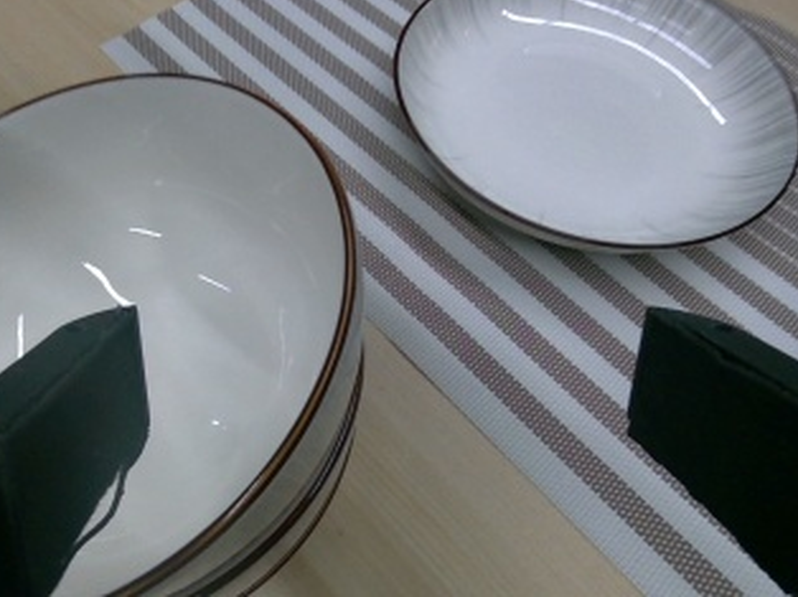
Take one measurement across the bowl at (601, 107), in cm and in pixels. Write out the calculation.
True size: about 17.1 cm
Edge pixels: (410, 119), (796, 119)
Size in pixels = 796 - 410 = 386 px
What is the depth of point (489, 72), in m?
0.289
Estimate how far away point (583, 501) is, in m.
0.201
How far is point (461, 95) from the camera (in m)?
0.281
